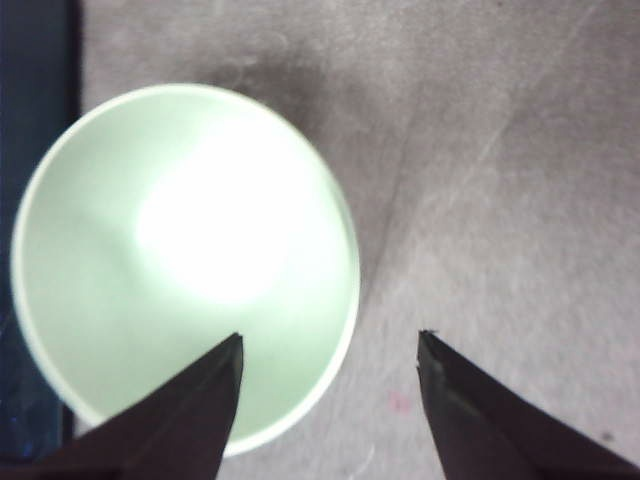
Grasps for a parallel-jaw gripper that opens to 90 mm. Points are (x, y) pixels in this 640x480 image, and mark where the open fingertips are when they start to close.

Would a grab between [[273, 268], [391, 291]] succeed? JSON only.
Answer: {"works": true}

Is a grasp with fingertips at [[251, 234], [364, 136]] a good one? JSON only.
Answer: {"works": true}

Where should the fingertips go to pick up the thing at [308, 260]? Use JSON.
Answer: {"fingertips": [[161, 62], [166, 199]]}

